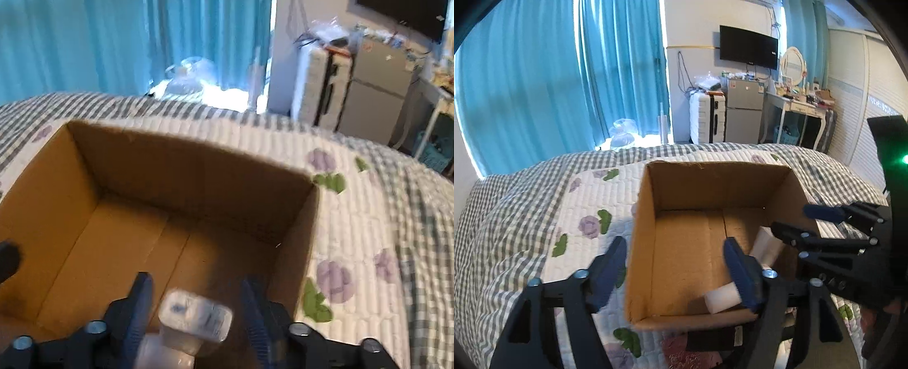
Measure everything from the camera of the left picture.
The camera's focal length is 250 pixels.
(1) At what distance from the camera does the surface at [24, 124] appear?
Solution: around 13.9 inches
(2) i need the depth for the surface at [36, 76]
Solution: around 34.3 inches
(3) From the camera, how far is the surface at [185, 167]?
Solution: around 7.8 inches
(4) Order the surface at [275, 22] and the surface at [39, 127] by distance to the camera: which is closest?
Solution: the surface at [39, 127]
(5) Which is nearer to us in this shot, the surface at [227, 36] or the surface at [278, 364]?
Solution: the surface at [278, 364]
(6) Judging from the image, how far is the surface at [24, 124] from the surface at [227, 36]?
Solution: around 69.1 inches
